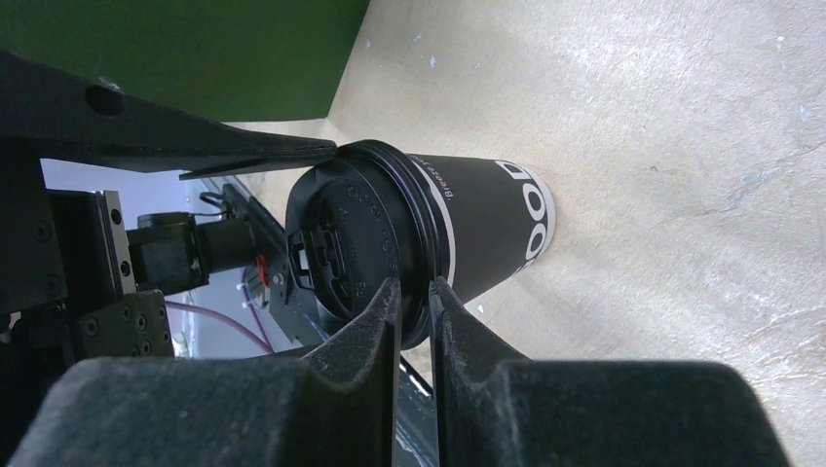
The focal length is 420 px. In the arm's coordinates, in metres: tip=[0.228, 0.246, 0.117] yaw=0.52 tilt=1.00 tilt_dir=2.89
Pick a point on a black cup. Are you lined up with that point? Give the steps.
Black cup: at (414, 218)
Where the gripper would land if it went straight down: (478, 263)
Error right in the picture ≈ -0.007 m
Error up in the picture ≈ 0.021 m
Picture right, in the arm's axes = (cos(yaw), sin(yaw)) = (cos(0.52), sin(0.52)) = (0.868, 0.497)
Picture up, in the arm's axes = (-sin(yaw), cos(yaw)) = (-0.497, 0.868)
Move = error right × picture right + error up × picture up = -0.007 × (0.868, 0.497) + 0.021 × (-0.497, 0.868) = (-0.017, 0.015) m
Goal = tip + move = (0.228, 0.246) + (-0.017, 0.015) = (0.211, 0.261) m
Length of the move = √((-0.017)² + 0.015²) = 0.023 m
Lined up (within 0.02 m)? 0.023 ≥ 0.02, so no
